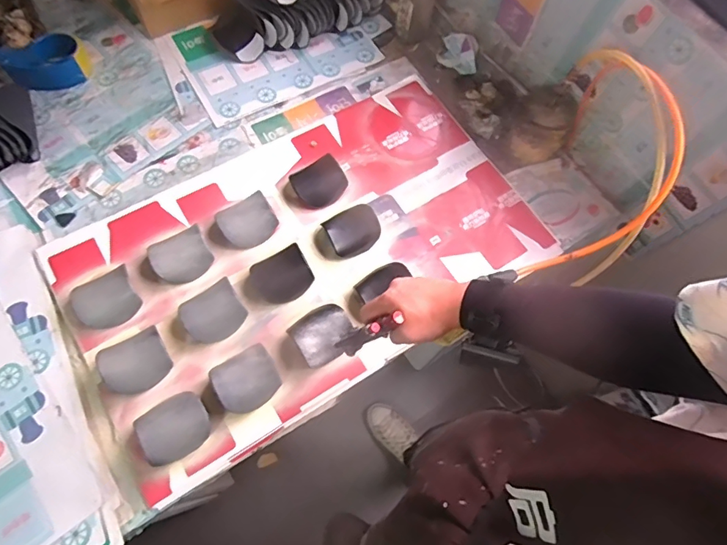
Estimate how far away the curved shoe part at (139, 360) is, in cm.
70.8
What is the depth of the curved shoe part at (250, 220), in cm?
81.2
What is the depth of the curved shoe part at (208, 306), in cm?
75.1
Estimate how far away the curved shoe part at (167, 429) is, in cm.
67.6
